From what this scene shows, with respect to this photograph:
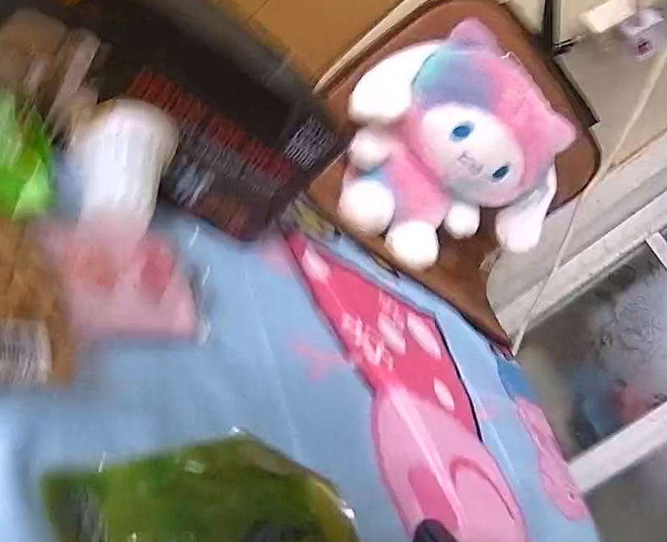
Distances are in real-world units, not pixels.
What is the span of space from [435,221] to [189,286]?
361 millimetres

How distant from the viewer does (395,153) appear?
0.526 meters

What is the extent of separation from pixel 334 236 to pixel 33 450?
34.9cm

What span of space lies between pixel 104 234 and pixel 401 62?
13.19 inches

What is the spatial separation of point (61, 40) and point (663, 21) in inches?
21.08

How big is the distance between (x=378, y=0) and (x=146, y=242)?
377 mm

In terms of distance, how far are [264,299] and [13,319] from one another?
16.4 cm

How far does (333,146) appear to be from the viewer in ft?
1.042

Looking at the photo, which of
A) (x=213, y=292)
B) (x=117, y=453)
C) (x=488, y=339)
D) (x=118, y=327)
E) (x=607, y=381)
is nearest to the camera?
(x=117, y=453)

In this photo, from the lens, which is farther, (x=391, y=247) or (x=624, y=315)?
(x=624, y=315)

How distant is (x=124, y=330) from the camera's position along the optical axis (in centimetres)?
21.0

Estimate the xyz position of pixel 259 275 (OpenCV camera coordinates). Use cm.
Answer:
(-3.9, 0.2, 33.3)

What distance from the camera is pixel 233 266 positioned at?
31.8cm

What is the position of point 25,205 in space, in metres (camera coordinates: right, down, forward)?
(-0.106, -0.027, 0.196)

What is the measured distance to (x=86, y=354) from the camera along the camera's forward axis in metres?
0.195

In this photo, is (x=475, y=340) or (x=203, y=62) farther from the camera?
(x=475, y=340)

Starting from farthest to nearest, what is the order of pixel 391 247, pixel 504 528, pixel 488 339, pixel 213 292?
pixel 488 339 → pixel 391 247 → pixel 504 528 → pixel 213 292

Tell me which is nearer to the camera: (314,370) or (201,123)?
(201,123)

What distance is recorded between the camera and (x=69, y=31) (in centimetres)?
22.5

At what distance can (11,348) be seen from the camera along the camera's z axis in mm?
156

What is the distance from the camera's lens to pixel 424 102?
1.589 ft

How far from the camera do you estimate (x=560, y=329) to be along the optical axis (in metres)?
0.807

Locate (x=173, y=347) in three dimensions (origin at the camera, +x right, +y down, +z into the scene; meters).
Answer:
(-0.062, 0.028, 0.234)
